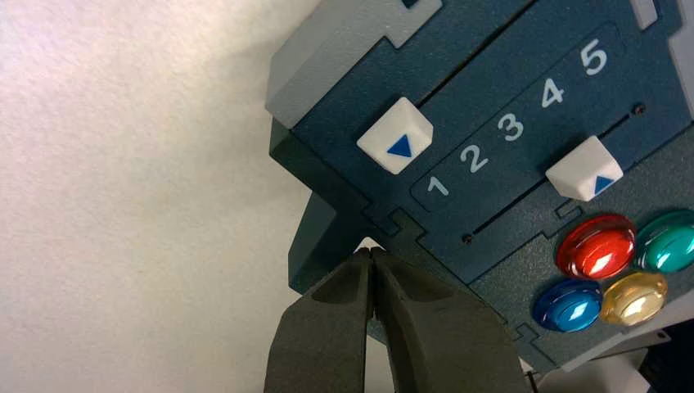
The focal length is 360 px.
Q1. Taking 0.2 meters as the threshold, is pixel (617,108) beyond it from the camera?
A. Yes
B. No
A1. B. No

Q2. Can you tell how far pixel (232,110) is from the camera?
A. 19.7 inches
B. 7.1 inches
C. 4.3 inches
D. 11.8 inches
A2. B. 7.1 inches

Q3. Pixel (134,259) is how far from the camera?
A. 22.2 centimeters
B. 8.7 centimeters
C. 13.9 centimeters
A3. A. 22.2 centimeters

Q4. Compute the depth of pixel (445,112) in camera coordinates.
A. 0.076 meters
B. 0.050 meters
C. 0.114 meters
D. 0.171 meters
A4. C. 0.114 meters

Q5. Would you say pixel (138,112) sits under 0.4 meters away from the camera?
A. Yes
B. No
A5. A. Yes

